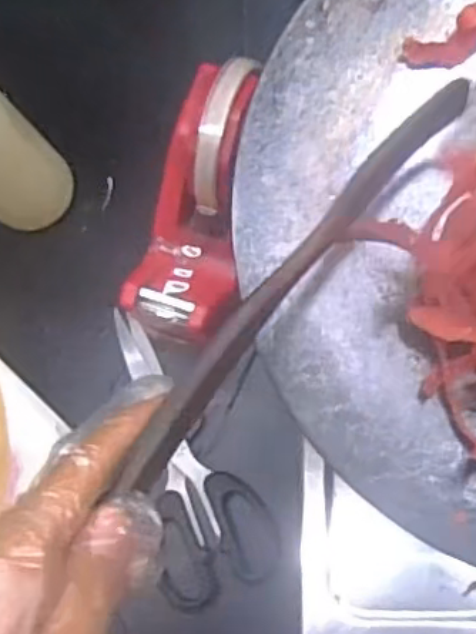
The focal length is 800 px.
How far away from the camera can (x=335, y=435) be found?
355mm

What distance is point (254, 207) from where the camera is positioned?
38.2 centimetres

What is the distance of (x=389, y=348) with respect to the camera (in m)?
0.365

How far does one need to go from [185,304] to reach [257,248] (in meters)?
0.097

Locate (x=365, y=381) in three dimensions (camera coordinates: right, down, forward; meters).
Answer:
(0.058, 0.030, 0.359)

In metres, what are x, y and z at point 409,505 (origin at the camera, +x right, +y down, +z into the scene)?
(0.075, 0.083, 0.340)

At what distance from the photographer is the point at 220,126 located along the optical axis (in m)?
0.444

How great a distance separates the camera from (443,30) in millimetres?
394

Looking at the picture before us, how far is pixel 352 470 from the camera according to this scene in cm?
34.9

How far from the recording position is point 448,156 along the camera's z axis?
0.392 meters

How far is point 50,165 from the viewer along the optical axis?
55.0cm

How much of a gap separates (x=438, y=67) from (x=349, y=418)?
0.178m

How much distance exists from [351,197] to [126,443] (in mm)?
136

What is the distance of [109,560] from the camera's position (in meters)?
0.261

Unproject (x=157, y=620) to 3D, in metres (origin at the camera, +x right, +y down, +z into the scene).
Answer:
(-0.050, 0.192, 0.498)

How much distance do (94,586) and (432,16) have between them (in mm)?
303
